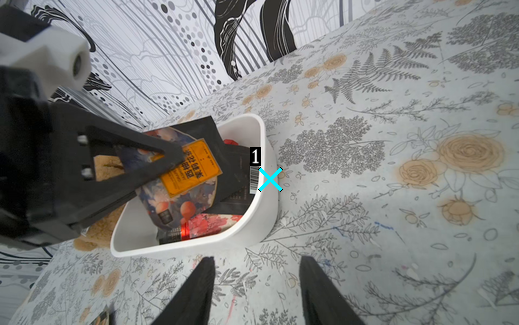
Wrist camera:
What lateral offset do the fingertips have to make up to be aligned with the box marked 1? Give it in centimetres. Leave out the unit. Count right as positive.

1.2

